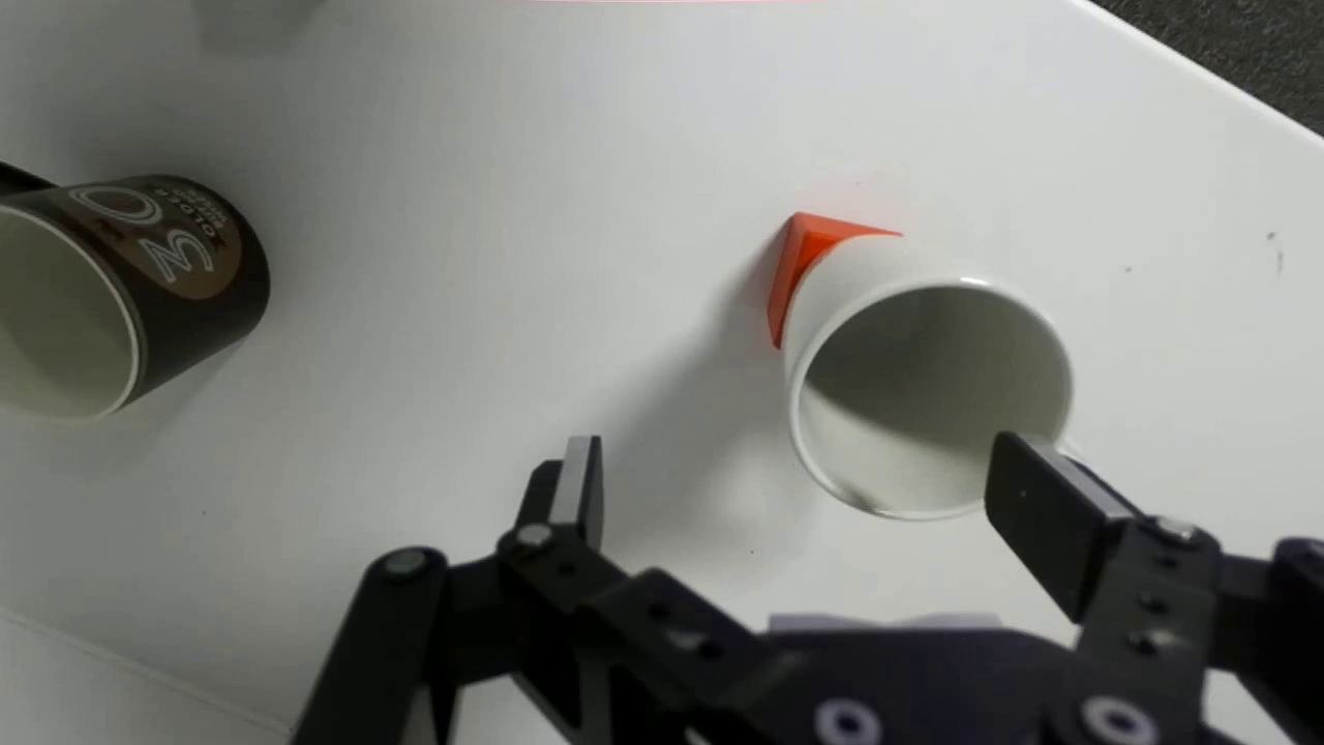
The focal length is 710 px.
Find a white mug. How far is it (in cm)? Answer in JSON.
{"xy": [926, 355], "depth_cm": 27.6}
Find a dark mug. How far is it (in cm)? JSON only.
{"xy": [136, 277], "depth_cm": 27.1}
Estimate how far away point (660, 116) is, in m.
0.306
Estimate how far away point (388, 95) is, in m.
0.313
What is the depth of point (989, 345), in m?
0.222
